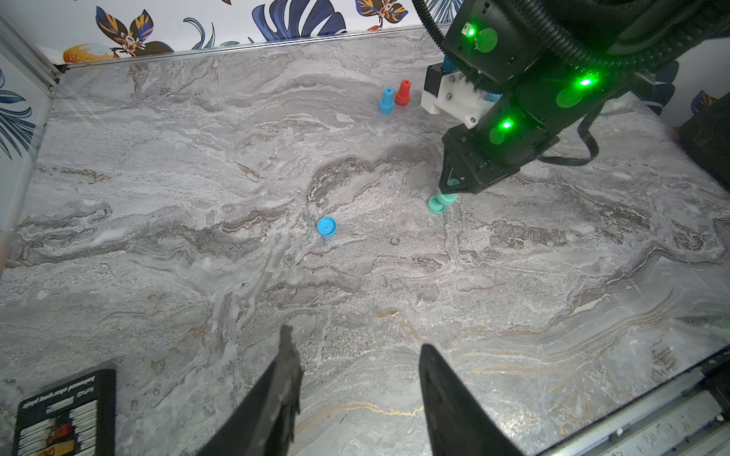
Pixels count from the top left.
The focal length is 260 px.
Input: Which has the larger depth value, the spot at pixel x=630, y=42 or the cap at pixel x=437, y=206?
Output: the cap at pixel x=437, y=206
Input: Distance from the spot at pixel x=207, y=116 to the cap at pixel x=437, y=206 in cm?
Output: 40.6cm
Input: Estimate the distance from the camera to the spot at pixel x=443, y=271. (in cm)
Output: 34.3cm
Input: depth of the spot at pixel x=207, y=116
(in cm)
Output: 43.8cm
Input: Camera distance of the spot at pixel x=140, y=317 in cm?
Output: 29.1cm
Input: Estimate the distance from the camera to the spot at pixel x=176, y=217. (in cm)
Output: 34.9cm
